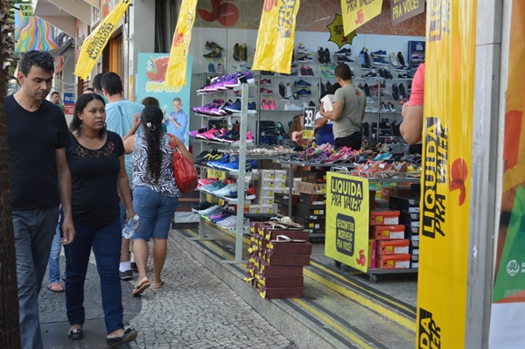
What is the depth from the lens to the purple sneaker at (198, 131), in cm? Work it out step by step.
Edge pixels: (189, 135), (207, 129)
True size across the view ≈ 28.3 cm
Apparent size = √((207 − 189)² + (135 − 129)²) = 19 px
Focal length ≈ 690 px
Depth = focal length × true size / apparent size = 690 × 28.3 / 19 = 1027.7 cm
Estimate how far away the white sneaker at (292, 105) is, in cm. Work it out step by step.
Edge pixels: (284, 106), (304, 106)
True size across the view ≈ 39.8 cm
Apparent size = 304 − 284 = 20 px
Depth = focal length × true size / apparent size = 690 × 39.8 / 20 = 1373.1 cm
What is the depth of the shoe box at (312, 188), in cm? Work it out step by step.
Edge pixels: (295, 186), (325, 189)
True size across the view ≈ 38.8 cm
Apparent size = √((325 − 295)² + (189 − 186)²) = 30 px
Depth = focal length × true size / apparent size = 690 × 38.8 / 30 = 892.4 cm
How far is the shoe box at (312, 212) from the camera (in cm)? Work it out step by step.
Edge pixels: (296, 209), (325, 213)
True size across the view ≈ 37.3 cm
Apparent size = √((325 − 296)² + (213 − 209)²) = 29 px
Depth = focal length × true size / apparent size = 690 × 37.3 / 29 = 887.5 cm
